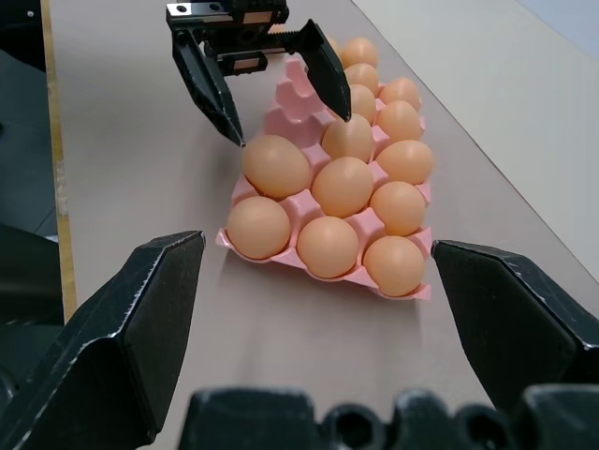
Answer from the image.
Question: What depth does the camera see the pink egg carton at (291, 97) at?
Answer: Roughly 32.5 centimetres from the viewpoint.

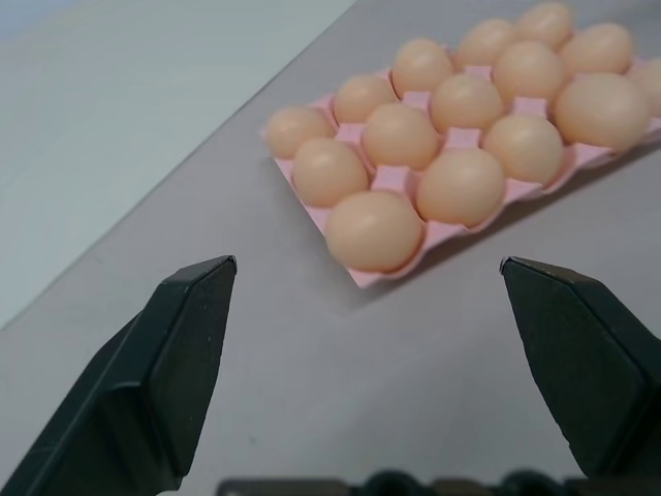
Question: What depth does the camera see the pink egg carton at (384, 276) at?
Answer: Roughly 18.4 centimetres from the viewpoint.

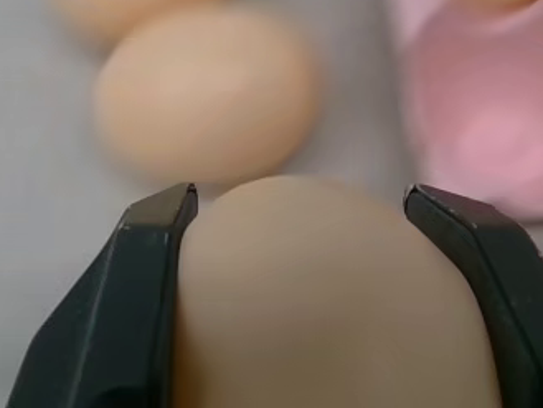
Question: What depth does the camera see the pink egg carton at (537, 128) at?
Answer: Roughly 14.2 centimetres from the viewpoint.

